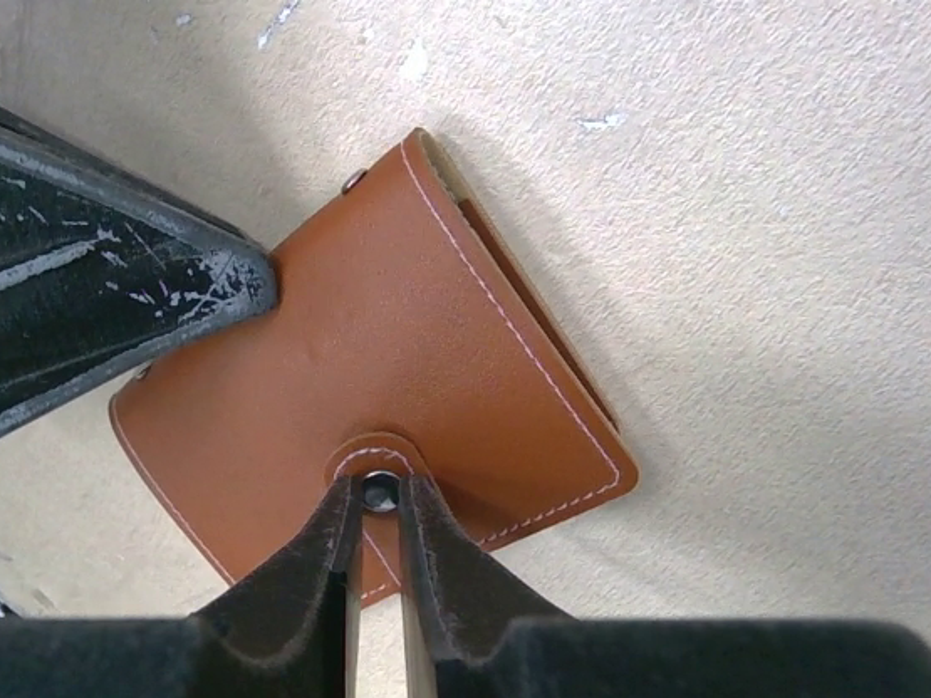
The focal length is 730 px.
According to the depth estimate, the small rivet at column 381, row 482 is 15cm from the camera.
